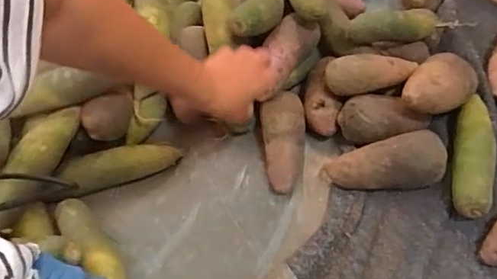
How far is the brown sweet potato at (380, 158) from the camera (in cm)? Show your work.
Edges: (332, 183), (447, 152)
Real size ≈ 17.0 cm
Apparent size = √((447 - 332)² + (183 - 152)²) = 119 px
Focal length ≈ 500 px
Distance from the camera = focal length × real size / apparent size = 500 × 17.0 / 119 = 71.4 cm
